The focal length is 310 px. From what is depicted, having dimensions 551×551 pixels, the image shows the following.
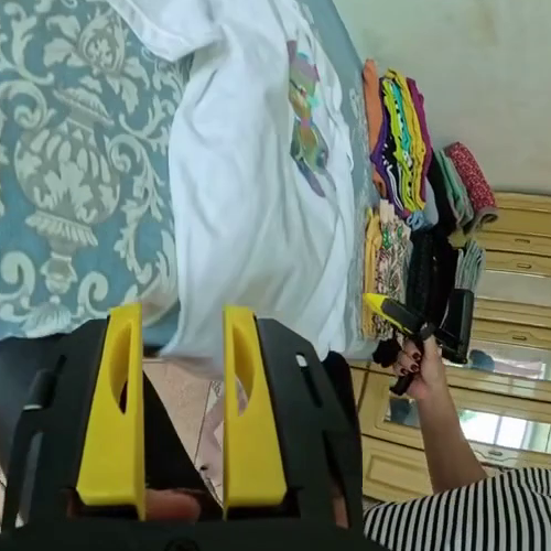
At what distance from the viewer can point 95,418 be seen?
62 mm

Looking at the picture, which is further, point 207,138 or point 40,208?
point 207,138

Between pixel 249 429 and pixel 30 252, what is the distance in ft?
0.50

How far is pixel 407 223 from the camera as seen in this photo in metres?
1.31

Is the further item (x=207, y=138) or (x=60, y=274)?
(x=207, y=138)

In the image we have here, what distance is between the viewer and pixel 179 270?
243 millimetres

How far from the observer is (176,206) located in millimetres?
247

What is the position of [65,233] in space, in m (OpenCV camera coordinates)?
(-0.123, -0.030, 0.157)

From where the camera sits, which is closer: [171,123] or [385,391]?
[171,123]

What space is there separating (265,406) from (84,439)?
48mm

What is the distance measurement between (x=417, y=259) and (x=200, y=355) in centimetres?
128.3

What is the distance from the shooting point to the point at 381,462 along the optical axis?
1681mm

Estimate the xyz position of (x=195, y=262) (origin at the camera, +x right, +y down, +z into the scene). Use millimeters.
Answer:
(-66, -12, 258)

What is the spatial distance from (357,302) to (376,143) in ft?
1.82

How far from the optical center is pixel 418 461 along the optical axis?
158.7 cm

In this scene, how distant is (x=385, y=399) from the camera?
184.2cm

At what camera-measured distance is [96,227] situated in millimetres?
178

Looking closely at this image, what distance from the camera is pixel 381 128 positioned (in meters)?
1.01

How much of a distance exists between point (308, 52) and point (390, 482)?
206.2 cm

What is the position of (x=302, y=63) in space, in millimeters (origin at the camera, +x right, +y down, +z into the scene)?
(73, -387, 518)

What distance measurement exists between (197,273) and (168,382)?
85.0 centimetres

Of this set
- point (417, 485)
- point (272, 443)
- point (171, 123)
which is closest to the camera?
point (272, 443)

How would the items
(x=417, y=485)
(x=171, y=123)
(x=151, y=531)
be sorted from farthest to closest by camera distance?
(x=417, y=485)
(x=171, y=123)
(x=151, y=531)
